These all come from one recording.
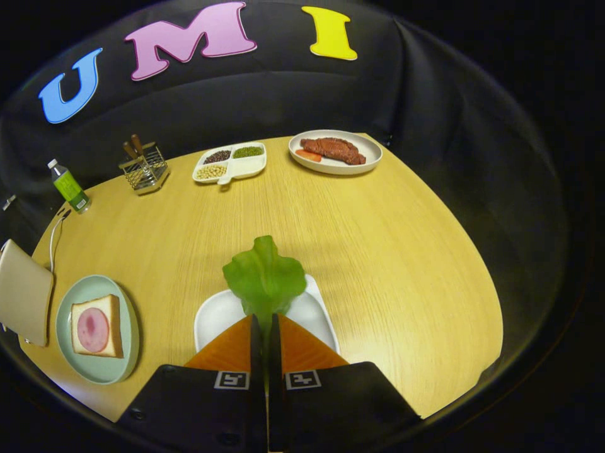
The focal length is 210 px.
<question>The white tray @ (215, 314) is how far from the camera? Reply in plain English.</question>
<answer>Along the camera's viewing axis, the white tray @ (215, 314) is 182 mm out.</answer>
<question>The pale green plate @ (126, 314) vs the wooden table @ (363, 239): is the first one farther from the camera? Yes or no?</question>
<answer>No.</answer>
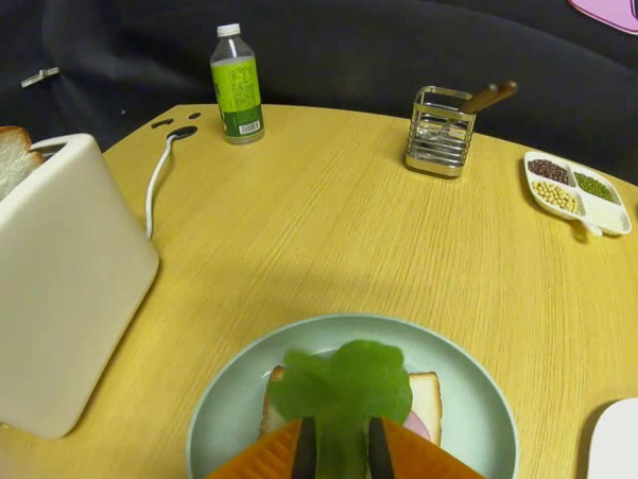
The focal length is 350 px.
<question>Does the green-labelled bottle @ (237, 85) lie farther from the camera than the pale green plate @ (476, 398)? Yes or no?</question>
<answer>Yes.</answer>
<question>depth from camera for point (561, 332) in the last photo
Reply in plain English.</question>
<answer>The distance from the camera to point (561, 332) in the last photo comes out to 231 mm.</answer>
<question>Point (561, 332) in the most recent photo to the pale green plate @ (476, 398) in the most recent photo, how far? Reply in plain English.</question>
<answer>The distance of point (561, 332) in the most recent photo from the pale green plate @ (476, 398) in the most recent photo is about 118 mm.</answer>
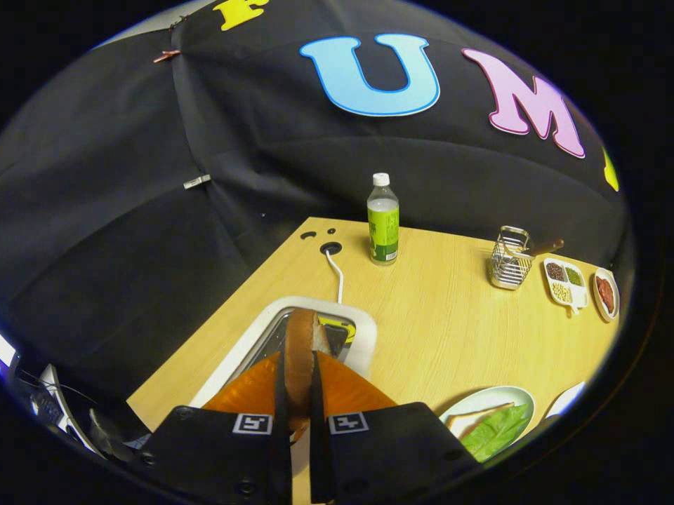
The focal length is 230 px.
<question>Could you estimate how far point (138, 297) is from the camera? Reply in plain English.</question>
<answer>Looking through the camera, point (138, 297) is about 517 mm away.</answer>
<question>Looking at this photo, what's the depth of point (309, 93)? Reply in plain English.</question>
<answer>Looking through the camera, point (309, 93) is about 456 mm away.</answer>
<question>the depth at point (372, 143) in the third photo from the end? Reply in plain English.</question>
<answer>The z-distance from the camera to point (372, 143) in the third photo from the end is 413 mm.</answer>
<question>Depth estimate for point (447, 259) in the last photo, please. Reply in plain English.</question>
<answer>The camera depth at point (447, 259) in the last photo is 480 mm.</answer>
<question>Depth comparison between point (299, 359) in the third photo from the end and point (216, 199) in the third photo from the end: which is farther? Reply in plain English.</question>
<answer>Between point (299, 359) in the third photo from the end and point (216, 199) in the third photo from the end, the greater distance from the camera belongs to point (216, 199) in the third photo from the end.</answer>
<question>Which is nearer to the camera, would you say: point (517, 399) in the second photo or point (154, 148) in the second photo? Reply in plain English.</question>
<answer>Of point (517, 399) in the second photo and point (154, 148) in the second photo, nearest the camera position is point (517, 399) in the second photo.</answer>
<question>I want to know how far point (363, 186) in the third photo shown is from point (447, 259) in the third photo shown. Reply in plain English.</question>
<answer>The distance from point (363, 186) in the third photo shown to point (447, 259) in the third photo shown is 307 mm.</answer>
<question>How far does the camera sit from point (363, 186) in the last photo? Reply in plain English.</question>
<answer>The camera depth at point (363, 186) in the last photo is 601 mm.</answer>
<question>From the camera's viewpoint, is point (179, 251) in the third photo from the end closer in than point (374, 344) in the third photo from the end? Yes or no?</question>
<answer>No.</answer>
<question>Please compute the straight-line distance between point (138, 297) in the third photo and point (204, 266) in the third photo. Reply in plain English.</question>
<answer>The distance separating point (138, 297) in the third photo and point (204, 266) in the third photo is roughly 283 mm.</answer>
